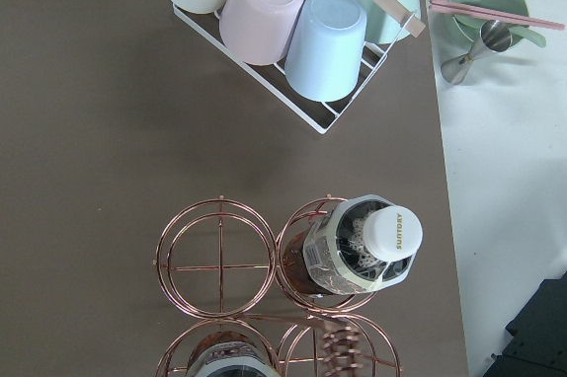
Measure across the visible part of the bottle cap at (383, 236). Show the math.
Physical span ≈ 3.7 cm
Edge pixels: (364, 244), (420, 223)
Apparent span = √((420 − 364)² + (244 − 223)²) = 60 px
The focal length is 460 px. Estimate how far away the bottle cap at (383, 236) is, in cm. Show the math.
Depth = focal length × physical span ÷ apparent span = 460 × 3.7 ÷ 60 = 28.4 cm
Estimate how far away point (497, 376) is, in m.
0.573
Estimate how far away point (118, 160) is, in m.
0.486
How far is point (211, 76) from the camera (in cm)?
52.7
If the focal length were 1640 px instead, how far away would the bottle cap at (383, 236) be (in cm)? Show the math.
Depth = focal length × physical span ÷ apparent span = 1640 × 3.7 ÷ 60 = 101.1 cm
